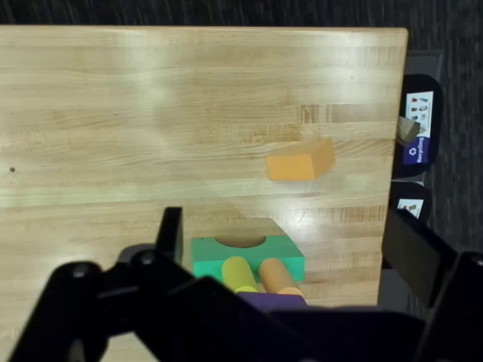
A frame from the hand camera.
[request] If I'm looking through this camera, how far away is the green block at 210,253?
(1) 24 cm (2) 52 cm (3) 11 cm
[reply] (2) 52 cm
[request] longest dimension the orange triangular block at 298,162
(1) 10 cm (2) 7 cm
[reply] (1) 10 cm
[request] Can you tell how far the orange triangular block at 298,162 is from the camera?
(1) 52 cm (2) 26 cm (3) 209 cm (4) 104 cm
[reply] (1) 52 cm
